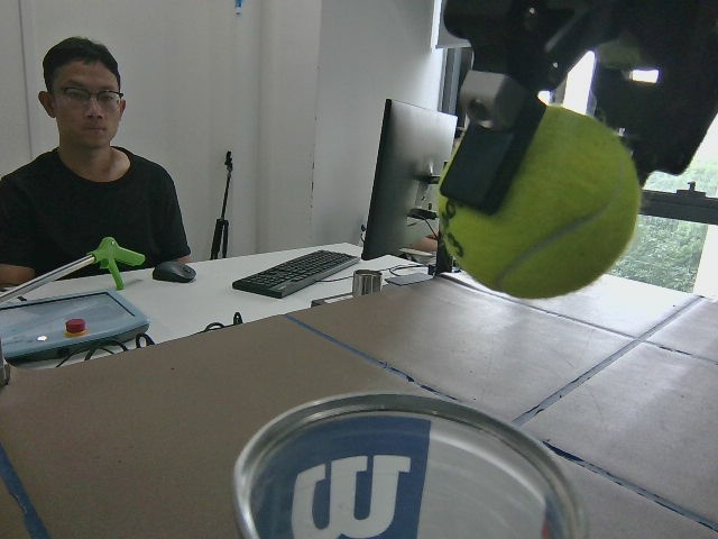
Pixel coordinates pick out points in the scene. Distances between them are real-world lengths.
spatial distance the spot at (x=162, y=179) to the spot at (x=75, y=174):
0.7 ft
operator position in the image:
(x=101, y=202)
